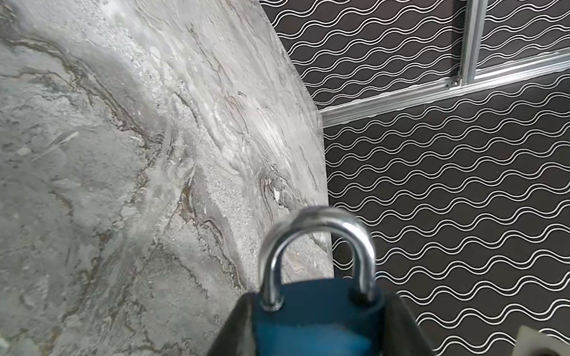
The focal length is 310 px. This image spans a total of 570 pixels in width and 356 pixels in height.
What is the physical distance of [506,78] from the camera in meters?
0.70

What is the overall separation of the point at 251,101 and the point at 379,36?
1.255 ft

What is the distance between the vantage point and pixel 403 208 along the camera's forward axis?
718 mm

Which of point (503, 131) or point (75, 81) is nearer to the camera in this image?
point (75, 81)

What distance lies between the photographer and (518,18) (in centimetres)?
57.7

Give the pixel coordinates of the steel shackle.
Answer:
[318, 249]

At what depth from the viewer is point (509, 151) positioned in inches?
25.74

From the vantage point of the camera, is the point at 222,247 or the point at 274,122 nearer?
the point at 222,247

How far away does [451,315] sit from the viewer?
609mm

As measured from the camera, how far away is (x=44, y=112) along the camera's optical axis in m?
0.19

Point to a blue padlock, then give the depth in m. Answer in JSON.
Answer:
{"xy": [318, 349], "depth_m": 0.087}

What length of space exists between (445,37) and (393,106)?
0.729 feet

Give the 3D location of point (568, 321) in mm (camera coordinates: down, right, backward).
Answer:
(237, 503, -522)

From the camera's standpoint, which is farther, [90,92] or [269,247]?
[90,92]

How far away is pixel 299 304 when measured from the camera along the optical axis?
0.09 m

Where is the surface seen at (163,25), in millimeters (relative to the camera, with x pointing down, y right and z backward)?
(-131, -109, -285)

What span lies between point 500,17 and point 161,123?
70.0cm

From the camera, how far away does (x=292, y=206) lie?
524mm

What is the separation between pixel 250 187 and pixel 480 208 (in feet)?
1.75
